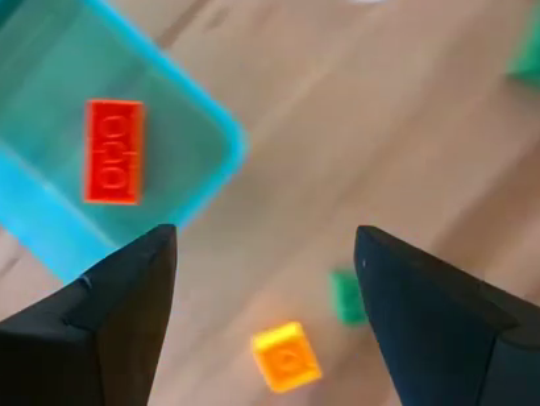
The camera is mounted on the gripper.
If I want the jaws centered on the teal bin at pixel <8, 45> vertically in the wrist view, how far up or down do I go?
0.039 meters up

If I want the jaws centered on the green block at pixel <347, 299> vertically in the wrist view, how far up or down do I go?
0.125 meters down

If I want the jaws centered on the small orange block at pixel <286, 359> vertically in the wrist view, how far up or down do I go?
0.156 meters down

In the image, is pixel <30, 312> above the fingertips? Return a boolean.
False

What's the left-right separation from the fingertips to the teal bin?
0.162 meters left

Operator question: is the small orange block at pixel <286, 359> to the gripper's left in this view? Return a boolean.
False

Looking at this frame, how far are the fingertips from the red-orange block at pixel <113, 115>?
About 0.187 meters

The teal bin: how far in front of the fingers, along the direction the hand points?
About 0.199 meters

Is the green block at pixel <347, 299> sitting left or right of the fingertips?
Right

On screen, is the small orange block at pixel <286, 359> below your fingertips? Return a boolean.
True

